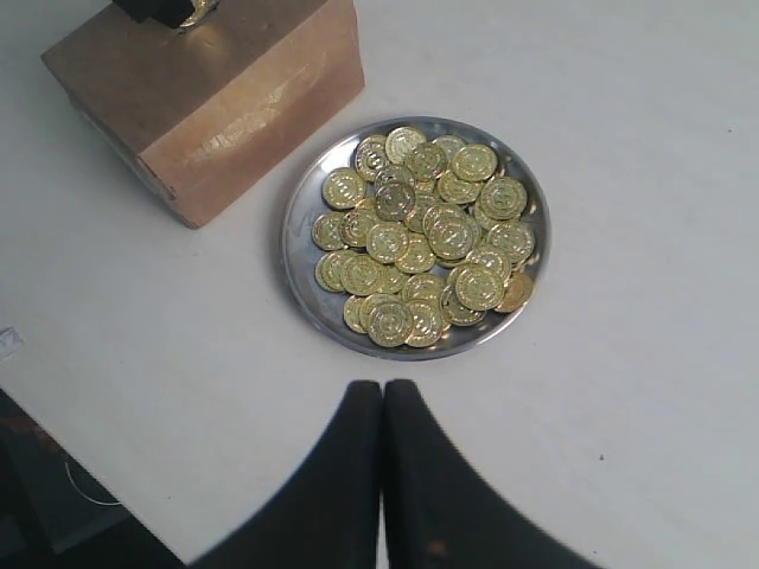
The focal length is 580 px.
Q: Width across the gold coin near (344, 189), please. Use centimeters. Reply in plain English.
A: I'd estimate 3.4 cm.
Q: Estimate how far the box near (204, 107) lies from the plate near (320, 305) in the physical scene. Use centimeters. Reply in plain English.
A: Roughly 16.0 cm.
